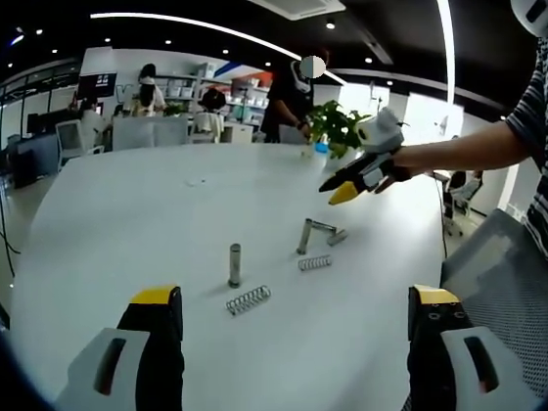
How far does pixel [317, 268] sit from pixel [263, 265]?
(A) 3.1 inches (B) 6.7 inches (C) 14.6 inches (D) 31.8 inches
A
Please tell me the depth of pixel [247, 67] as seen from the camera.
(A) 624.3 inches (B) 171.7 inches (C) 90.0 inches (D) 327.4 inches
B
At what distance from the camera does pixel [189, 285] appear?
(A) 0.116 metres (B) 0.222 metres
B
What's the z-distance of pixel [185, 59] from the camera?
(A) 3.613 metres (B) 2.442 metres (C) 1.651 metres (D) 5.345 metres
A
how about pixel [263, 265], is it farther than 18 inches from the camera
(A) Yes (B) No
B
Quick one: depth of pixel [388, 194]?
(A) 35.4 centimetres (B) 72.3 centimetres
B
